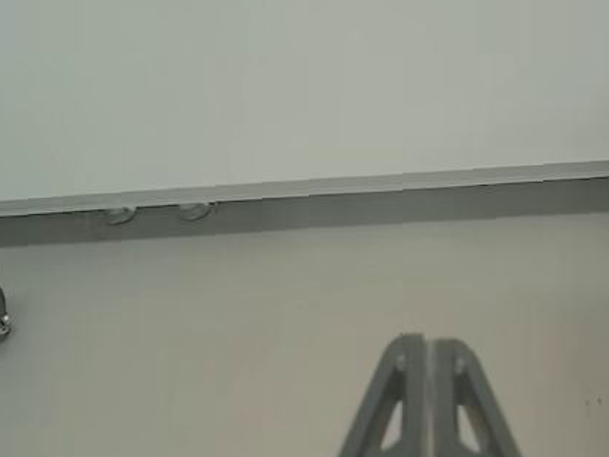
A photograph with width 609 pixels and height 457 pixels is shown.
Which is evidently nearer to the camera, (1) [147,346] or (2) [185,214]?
(1) [147,346]

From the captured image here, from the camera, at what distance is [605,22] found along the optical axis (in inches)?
24.60

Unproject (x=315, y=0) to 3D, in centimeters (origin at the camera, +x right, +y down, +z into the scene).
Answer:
(1.2, -19.8, 65.6)

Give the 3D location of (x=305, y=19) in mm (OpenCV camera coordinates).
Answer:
(3, -185, 668)

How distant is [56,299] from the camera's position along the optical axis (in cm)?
82.7

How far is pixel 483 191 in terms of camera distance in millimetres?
826

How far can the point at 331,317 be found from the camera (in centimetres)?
71.8

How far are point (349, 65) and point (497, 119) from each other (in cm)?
15.2

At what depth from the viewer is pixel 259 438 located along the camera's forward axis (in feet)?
2.04

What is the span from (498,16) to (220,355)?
1.333ft

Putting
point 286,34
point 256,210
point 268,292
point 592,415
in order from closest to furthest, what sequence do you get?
point 592,415 → point 286,34 → point 268,292 → point 256,210

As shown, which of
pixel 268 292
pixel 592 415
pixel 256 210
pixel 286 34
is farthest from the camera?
pixel 256 210

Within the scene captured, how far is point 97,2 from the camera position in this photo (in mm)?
689

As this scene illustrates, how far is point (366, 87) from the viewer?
70.1cm

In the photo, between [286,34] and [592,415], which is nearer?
[592,415]

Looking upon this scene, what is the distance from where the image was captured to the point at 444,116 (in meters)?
0.71

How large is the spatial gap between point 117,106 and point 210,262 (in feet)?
0.62

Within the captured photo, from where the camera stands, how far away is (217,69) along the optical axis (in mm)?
713

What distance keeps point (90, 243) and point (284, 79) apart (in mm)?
341

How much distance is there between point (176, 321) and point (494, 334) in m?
0.33

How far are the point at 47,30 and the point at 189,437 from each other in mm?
395

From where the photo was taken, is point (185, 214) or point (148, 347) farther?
point (185, 214)

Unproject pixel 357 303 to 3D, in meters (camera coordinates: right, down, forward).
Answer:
(0.055, 0.077, 0.728)
